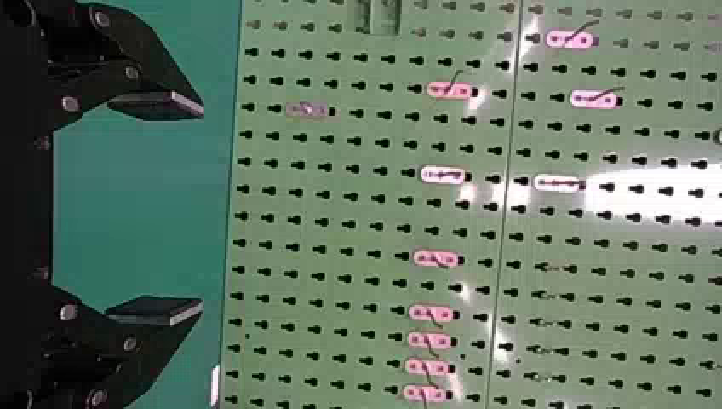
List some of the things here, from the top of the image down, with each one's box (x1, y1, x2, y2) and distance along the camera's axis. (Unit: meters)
- green perforated metal panel: [223, 0, 722, 409]; 0.664 m
- pink pegboard hook: [545, 29, 594, 49]; 0.618 m
- pink pegboard hook: [427, 82, 473, 99]; 0.635 m
- pink pegboard hook: [570, 90, 620, 109]; 0.620 m
- pink pegboard hook: [286, 101, 330, 119]; 0.653 m
- pink pegboard hook: [421, 165, 467, 186]; 0.643 m
- pink pegboard hook: [533, 174, 586, 193]; 0.635 m
- pink pegboard hook: [414, 249, 460, 269]; 0.658 m
- pink pegboard hook: [409, 305, 455, 324]; 0.656 m
- pink pegboard hook: [407, 332, 453, 349]; 0.658 m
- pink pegboard hook: [405, 358, 453, 377]; 0.661 m

